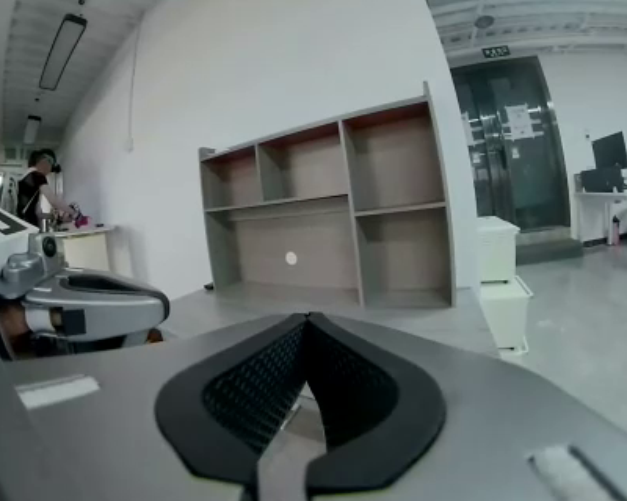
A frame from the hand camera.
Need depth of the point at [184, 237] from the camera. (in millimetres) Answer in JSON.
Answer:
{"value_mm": 1201}
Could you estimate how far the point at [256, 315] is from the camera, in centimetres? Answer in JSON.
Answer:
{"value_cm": 70.9}
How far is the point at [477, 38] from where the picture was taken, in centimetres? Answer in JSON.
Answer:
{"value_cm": 172.4}
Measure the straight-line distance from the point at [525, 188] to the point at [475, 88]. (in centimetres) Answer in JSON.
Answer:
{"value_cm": 151.3}
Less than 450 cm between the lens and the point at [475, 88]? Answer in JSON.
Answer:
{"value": true}
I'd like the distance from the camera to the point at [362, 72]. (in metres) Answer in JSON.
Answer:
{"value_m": 0.631}
